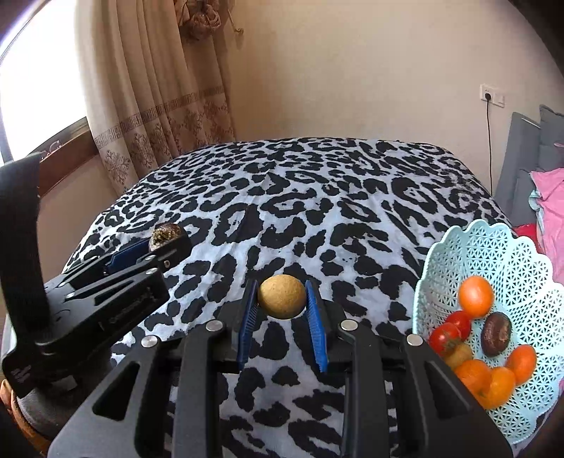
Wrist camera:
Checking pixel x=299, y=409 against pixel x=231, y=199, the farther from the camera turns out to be pixel x=231, y=199.
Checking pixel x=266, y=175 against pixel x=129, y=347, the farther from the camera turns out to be pixel x=266, y=175.
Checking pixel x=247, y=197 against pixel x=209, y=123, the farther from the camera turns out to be pixel x=209, y=123.
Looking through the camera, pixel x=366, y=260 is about 8.2 inches away.
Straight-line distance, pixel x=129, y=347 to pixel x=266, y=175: 12.8 inches.
